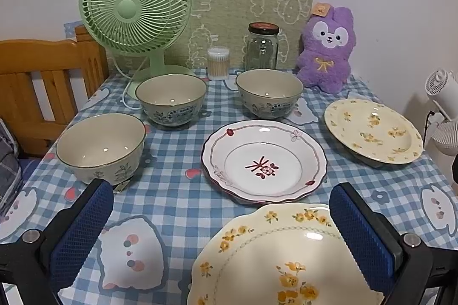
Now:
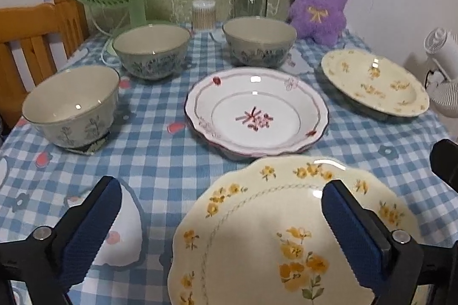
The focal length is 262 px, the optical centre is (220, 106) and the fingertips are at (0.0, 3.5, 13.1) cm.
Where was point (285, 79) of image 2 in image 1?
[291, 131]
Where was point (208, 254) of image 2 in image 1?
[219, 280]
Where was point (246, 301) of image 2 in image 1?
out of view
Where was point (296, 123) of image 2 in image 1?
[298, 172]
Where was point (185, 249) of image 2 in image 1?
[201, 277]
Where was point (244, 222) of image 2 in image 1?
[250, 256]
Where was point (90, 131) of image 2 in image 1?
[120, 175]
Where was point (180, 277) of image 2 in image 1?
[197, 299]
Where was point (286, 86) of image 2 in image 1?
[291, 138]
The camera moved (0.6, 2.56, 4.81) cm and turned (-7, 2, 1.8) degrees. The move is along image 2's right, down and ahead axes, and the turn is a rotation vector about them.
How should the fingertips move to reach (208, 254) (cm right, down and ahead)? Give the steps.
Match in image 1: (219, 280)
Lens distortion: too large to triangulate
Depth ~ 18.5 cm
Right of the camera ~ -0.9 cm
Down from the camera ~ 11.8 cm
From the fingertips = (right, down, depth) - fingertips = (-0.9, 11.8, 18.5) - (0.0, 3.5, 13.1) = (-0.9, 8.3, 5.4) cm
Is that point where the fingertips would close? no
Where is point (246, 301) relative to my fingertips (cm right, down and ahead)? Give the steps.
Match in image 1: out of view, so can't triangulate
Depth ~ 15.7 cm
Right of the camera ~ 2.0 cm
Down from the camera ~ 14.8 cm
From the fingertips = (right, down, depth) - fingertips = (2.0, 14.8, 15.7) - (0.0, 3.5, 13.1) = (2.0, 11.3, 2.6) cm
Is that point where the fingertips would close? no
